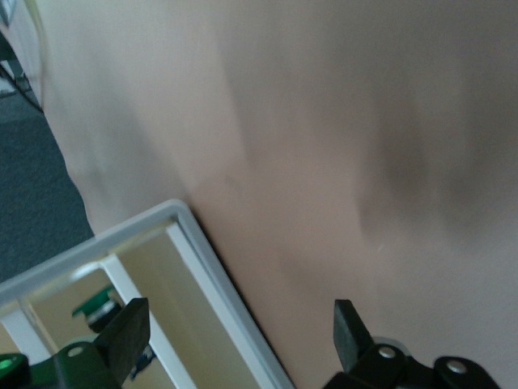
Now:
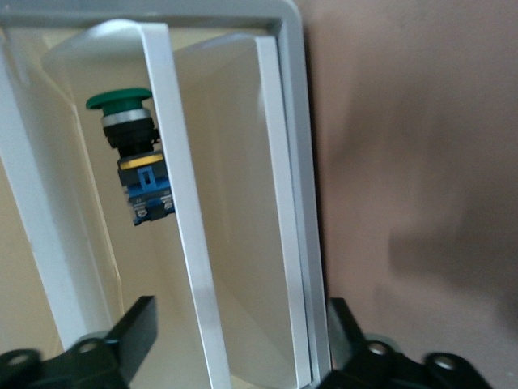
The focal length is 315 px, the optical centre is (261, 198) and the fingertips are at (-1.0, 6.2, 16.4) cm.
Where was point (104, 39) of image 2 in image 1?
[81, 278]
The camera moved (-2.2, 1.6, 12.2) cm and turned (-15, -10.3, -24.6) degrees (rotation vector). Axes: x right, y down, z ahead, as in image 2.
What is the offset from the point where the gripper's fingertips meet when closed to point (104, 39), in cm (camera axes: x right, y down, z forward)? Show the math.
Match in image 1: (81, 278)
Lens distortion: small
Without the rotation = (81, 278) rotated by (15, 10.3, 24.6) degrees = (150, 130)
Shift in y = 130 − 39 = 91 px
Pixels from centre = 130 − 198 = -68 px
Depth = (focal length × move down − pixels from centre × move ahead) / shift = (315 × 1.6 − (-68) × 12.2) / 91 = (504 − (-829.6)) / 91 = 1333.6 / 91 = 14.7 cm
Right of the camera = (x − centre x) × depth / focal length = (104 − 261) × 14.7 / 315 = -7.3 cm
Down from the camera = (y − centre y) × depth / focal length = (39 − 198) × 14.7 / 315 = -7.4 cm
Offset = (right, down, depth) − fingertips = (-7.3, -7.4, 14.7) − (-1.0, 6.2, 16.4) = (-6.3, -13.6, -1.7) cm
Would closing now pinch that exact spot? no
